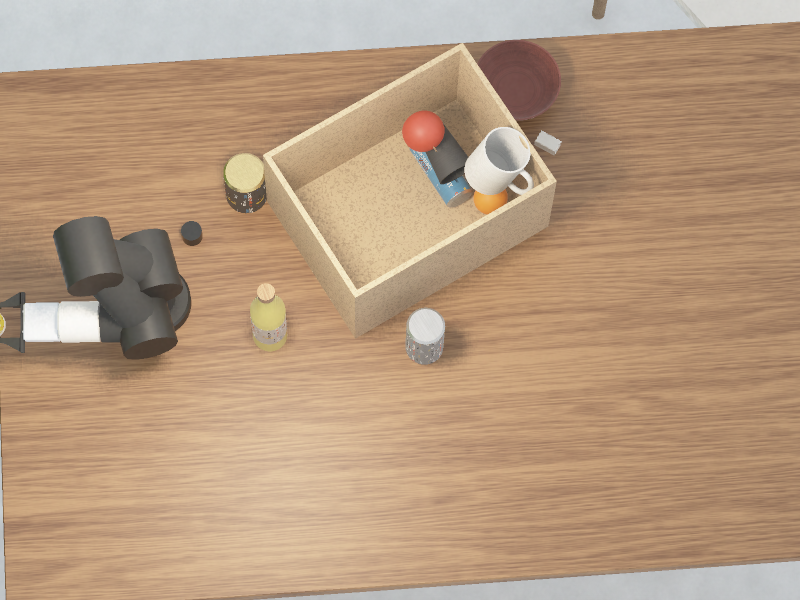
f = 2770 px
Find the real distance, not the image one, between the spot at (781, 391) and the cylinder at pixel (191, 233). ~1.06 metres
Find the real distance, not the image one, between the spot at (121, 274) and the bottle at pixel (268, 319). ~0.29 metres
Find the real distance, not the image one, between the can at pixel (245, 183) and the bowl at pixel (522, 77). ~0.56 metres
